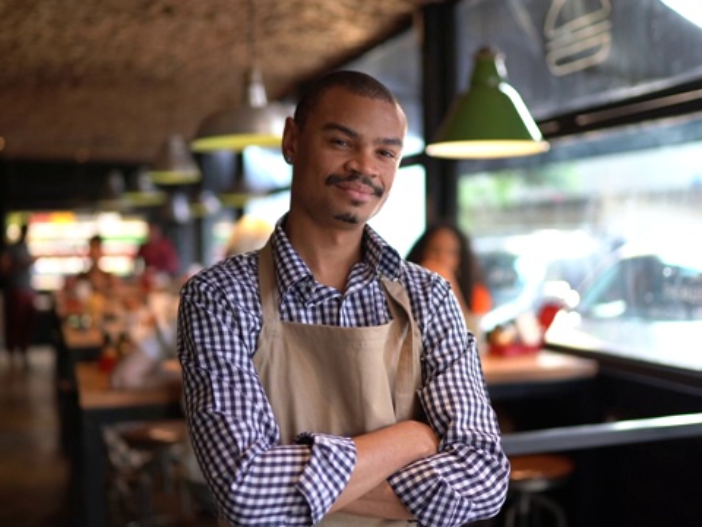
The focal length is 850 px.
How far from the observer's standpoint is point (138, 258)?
10.1 m

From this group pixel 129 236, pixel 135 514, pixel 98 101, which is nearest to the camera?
pixel 135 514

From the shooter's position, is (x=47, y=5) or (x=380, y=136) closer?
(x=380, y=136)

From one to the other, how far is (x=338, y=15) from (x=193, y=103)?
2937mm

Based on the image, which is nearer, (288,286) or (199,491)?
(288,286)

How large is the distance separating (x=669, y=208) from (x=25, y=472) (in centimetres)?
398

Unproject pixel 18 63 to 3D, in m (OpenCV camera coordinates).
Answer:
(-2.28, -1.37, 5.71)

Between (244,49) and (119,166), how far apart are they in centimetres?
692

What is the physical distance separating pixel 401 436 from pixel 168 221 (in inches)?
450

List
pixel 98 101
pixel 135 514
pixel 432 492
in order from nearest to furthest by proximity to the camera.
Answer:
pixel 432 492
pixel 135 514
pixel 98 101

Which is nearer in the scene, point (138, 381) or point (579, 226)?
point (138, 381)

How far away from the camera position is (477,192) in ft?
16.1

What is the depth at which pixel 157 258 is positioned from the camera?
984 cm

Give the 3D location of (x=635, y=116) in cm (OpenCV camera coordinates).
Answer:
(114, -59, 346)

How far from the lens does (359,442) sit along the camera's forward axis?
1.29 m

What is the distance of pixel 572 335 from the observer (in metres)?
4.11

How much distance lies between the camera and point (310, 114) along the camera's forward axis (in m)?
1.38

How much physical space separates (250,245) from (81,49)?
169 cm

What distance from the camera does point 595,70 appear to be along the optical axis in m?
3.78

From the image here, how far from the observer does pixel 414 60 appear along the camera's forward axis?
17.6ft

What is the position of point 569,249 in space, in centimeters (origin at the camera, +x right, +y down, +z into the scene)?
(106, -7, 416)

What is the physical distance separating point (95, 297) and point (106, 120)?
361cm

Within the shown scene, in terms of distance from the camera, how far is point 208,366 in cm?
128
